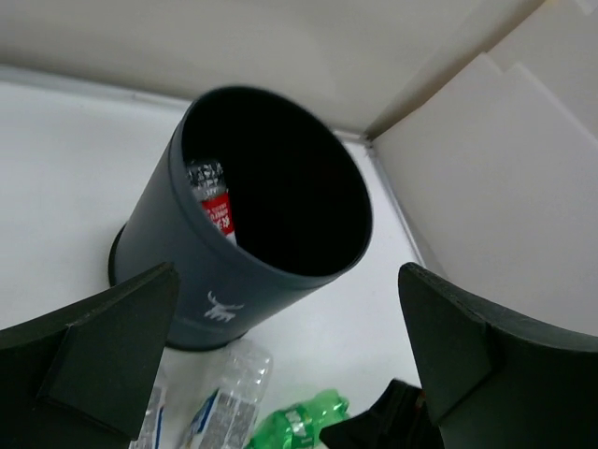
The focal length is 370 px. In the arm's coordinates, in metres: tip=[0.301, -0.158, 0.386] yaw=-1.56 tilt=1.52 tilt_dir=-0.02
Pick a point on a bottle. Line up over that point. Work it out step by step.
Bottle: pixel (222, 425)
Spot straight below the gripper: (111, 407)
Offset right in the image ≈ 0.109 m
Offset up in the image ≈ -0.016 m
Image right, in the arm's axes = (cos(yaw), sin(yaw)) = (cos(-1.56), sin(-1.56)) = (0.011, -1.000)
Image up, in the arm's axes = (-sin(yaw), cos(yaw)) = (1.000, 0.011)
Move = offset right × image right + offset up × image up = 0.109 × (0.011, -1.000) + (-0.016) × (1.000, 0.011) = (-0.015, -0.109) m
Target = tip + move = (0.301, -0.158) + (-0.015, -0.109) = (0.286, -0.267) m
Distance to move = √((-0.015)² + (-0.109)²) = 0.110 m
Lined up already (within 0.02 m)? 0.110 ≥ 0.02, so no
